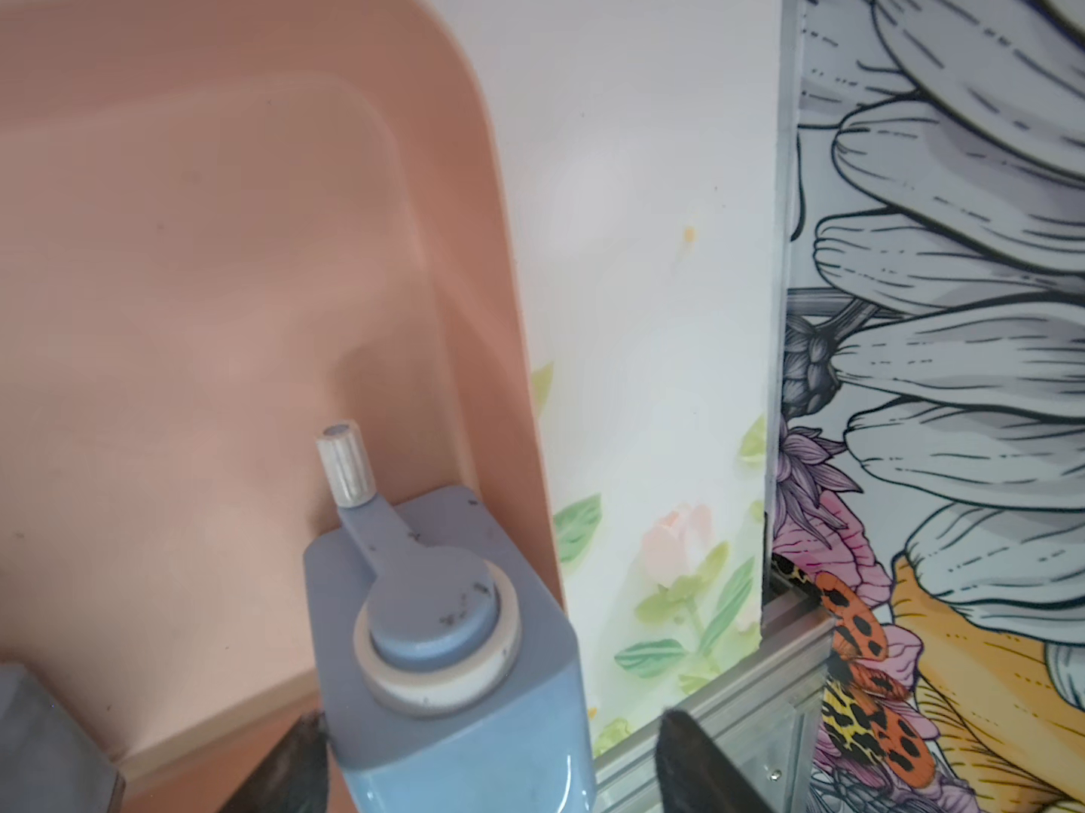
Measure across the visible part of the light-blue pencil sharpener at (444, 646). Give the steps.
Real size ≈ 5.7 cm
Opposite edges: (316, 664), (572, 630)
Size in the image = sqrt((572 - 316)^2 + (664 - 630)^2) = 258 px
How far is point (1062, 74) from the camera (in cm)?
14.9
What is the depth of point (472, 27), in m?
0.120
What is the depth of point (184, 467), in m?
0.130
